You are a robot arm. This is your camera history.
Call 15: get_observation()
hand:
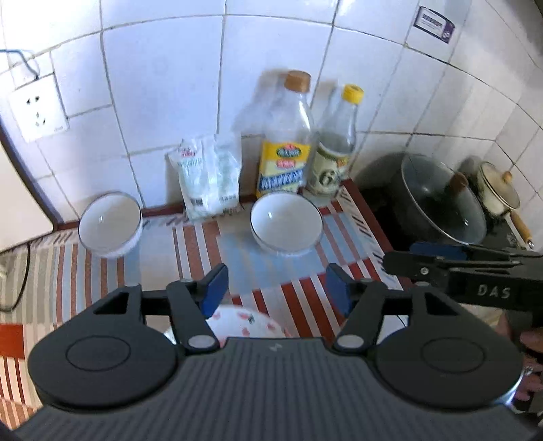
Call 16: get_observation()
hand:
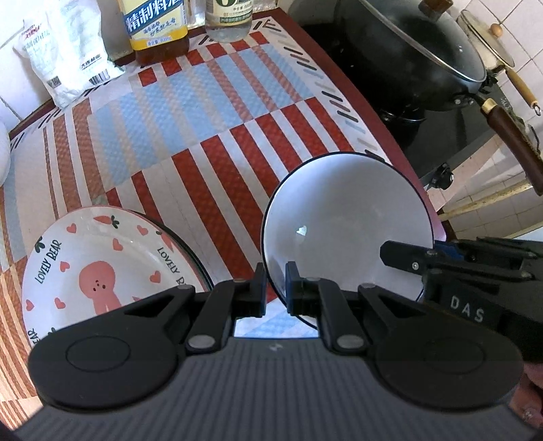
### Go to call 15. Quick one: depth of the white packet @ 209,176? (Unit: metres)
0.399 m.

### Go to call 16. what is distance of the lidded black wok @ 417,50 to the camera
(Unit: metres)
0.208 m.

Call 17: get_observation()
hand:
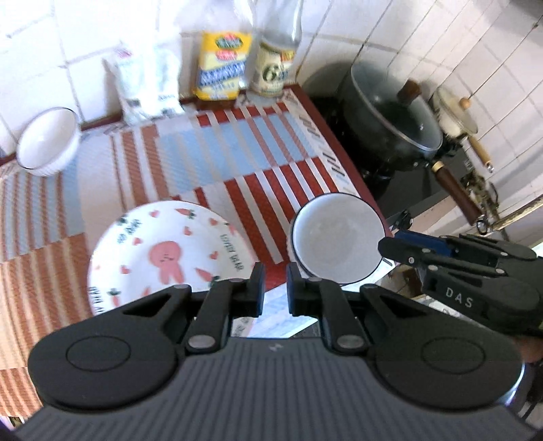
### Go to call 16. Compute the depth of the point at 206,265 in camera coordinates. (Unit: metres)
0.220 m.

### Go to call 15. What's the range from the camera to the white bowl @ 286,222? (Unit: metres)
0.437 m.

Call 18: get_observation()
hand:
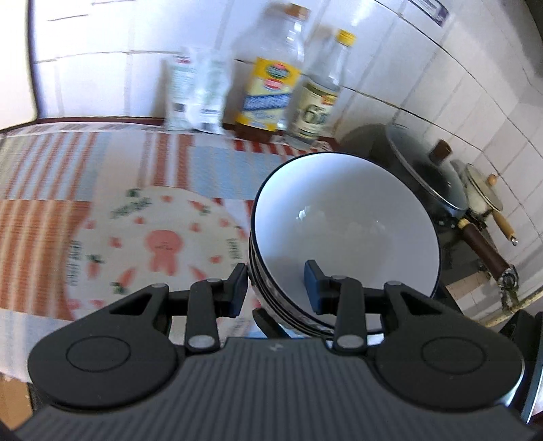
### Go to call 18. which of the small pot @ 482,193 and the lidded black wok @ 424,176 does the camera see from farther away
The small pot.

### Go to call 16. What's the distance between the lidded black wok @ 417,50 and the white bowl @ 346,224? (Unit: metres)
0.219 m.

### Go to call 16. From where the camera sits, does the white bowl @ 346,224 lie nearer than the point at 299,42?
Yep.

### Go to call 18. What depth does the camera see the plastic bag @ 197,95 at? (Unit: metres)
0.381 m.

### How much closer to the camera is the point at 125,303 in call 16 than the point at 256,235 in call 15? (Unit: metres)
0.201 m.

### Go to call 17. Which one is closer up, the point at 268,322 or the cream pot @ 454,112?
The point at 268,322.

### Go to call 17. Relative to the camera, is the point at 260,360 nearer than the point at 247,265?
Yep.

